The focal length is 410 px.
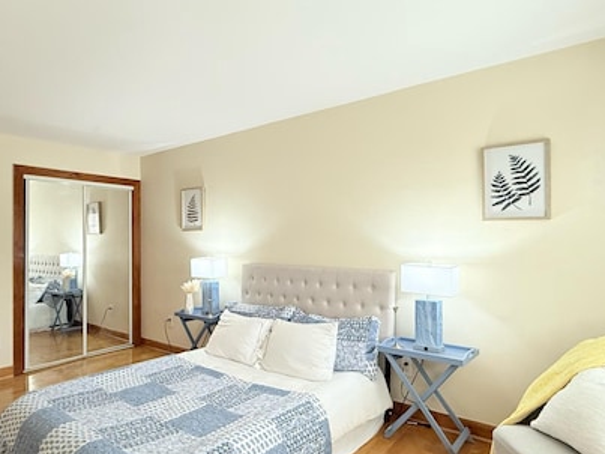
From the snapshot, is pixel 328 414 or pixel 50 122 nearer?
pixel 328 414

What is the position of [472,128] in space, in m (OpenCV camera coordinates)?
(1.16, -0.67, 2.81)

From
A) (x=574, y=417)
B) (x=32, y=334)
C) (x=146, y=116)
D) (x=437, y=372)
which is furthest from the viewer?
(x=32, y=334)

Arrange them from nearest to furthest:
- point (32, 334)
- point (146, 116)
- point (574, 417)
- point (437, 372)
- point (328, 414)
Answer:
point (574, 417), point (328, 414), point (437, 372), point (146, 116), point (32, 334)

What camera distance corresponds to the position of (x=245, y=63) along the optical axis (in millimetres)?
2640

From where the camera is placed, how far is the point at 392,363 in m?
2.70

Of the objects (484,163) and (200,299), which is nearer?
(484,163)

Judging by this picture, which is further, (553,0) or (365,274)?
(365,274)

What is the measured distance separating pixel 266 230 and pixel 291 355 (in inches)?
58.4

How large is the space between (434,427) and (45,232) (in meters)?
4.27

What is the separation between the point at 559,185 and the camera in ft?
8.22

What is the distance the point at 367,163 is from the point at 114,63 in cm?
192

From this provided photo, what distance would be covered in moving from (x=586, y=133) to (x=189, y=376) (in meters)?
2.93

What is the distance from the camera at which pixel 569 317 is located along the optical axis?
246 cm

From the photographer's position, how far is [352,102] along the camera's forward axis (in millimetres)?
3407

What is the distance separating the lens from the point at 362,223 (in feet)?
10.9

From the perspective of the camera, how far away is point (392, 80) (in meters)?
2.97

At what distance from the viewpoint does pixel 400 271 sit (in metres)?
3.11

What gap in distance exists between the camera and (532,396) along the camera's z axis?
2051mm

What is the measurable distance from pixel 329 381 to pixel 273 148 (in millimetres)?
2233

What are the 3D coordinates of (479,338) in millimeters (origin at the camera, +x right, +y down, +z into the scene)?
(1207, 764, 2768)

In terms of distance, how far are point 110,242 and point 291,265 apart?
2570 mm

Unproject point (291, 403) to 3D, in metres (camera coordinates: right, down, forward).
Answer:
(-0.06, 1.00, 2.27)
